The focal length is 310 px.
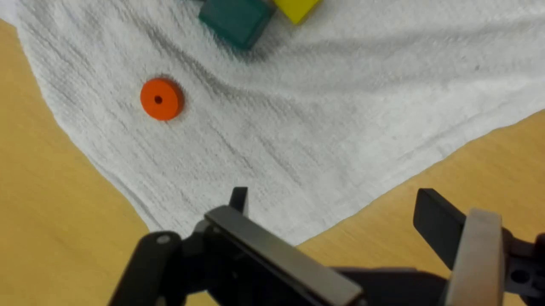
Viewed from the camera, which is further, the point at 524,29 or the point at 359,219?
the point at 359,219

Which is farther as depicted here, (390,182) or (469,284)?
(390,182)

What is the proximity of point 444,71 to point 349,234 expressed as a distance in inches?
6.39

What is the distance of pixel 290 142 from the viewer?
0.278 m

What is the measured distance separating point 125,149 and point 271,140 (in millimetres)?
144

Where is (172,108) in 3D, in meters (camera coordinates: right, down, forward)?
(-0.088, -0.041, 0.273)

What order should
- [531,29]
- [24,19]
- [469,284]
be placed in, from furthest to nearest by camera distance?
[24,19]
[531,29]
[469,284]

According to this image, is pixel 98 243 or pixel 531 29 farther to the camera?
pixel 98 243

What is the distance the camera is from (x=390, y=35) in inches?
9.19

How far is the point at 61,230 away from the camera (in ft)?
1.153

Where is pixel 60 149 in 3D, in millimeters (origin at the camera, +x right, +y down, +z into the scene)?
(-215, -5, 316)

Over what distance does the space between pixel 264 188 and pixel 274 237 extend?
19.6 cm

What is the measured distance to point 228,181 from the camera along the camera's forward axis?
11.89 inches

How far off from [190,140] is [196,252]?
0.660 feet

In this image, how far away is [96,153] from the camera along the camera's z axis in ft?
1.014

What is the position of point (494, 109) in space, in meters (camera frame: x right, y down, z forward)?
(0.166, -0.034, 0.236)

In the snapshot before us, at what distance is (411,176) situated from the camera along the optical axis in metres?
0.265

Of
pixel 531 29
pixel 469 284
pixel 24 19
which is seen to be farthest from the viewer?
pixel 24 19

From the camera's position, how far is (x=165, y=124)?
290 mm

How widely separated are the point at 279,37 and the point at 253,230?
18.5 centimetres

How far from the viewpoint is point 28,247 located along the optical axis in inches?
14.34

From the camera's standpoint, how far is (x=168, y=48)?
26.0 centimetres

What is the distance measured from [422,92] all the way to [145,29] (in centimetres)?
22.9
